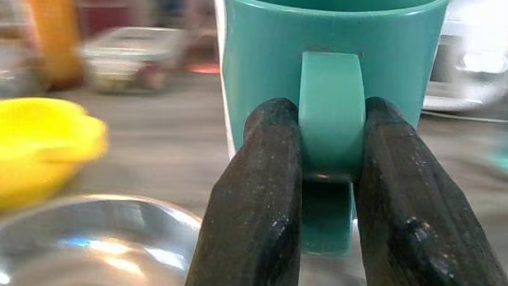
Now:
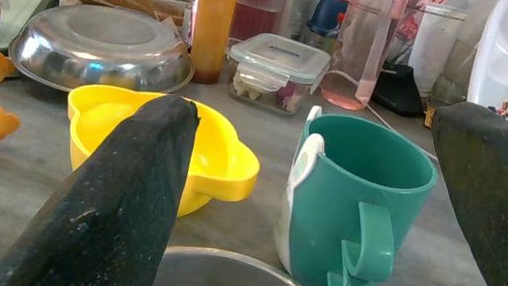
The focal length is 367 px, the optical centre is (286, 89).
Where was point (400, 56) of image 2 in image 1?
hidden
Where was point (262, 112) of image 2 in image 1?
[132, 97]
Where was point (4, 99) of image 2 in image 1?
out of view
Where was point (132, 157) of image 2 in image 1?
on the gripper
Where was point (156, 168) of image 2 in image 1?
on the gripper
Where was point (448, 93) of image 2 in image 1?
hidden
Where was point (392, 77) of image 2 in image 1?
hidden
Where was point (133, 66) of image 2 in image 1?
out of view
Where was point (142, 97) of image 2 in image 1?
out of view
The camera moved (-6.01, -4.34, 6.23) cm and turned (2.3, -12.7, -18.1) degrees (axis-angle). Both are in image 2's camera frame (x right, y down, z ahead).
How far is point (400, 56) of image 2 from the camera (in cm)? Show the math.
In image 1: hidden, so can't triangulate
Estimated depth ≈ 58.3 cm
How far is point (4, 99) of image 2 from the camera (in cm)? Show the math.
In image 1: out of view, so can't triangulate
Estimated depth ≈ 32.2 cm
